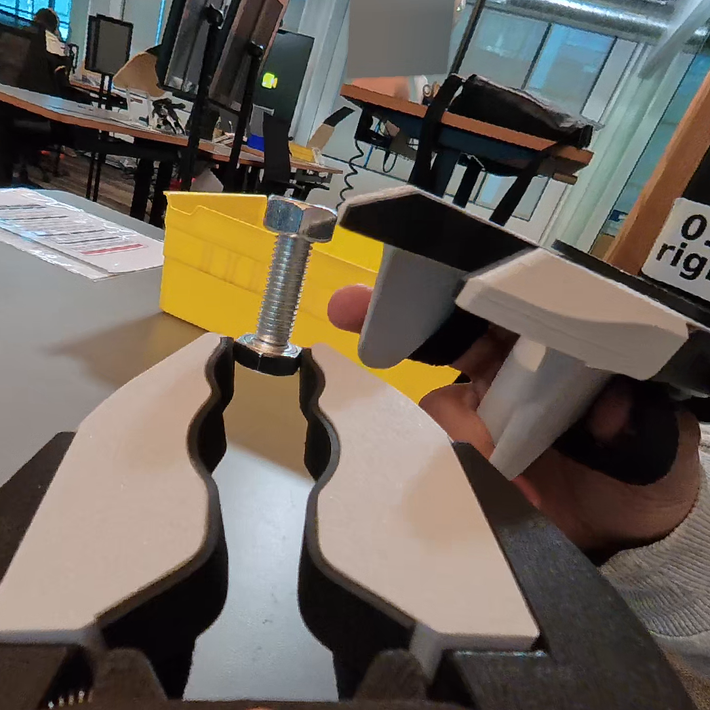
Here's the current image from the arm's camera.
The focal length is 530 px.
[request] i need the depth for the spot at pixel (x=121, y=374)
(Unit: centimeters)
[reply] ~33.9 cm.
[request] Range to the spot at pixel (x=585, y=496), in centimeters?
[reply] ~20.3 cm.
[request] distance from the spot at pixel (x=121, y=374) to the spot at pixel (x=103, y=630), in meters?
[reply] ~0.311 m.
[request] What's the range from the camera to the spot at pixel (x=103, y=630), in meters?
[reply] ~0.057 m.
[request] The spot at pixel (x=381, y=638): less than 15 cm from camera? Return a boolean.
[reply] True
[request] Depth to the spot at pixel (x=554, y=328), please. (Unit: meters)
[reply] ~0.116 m.
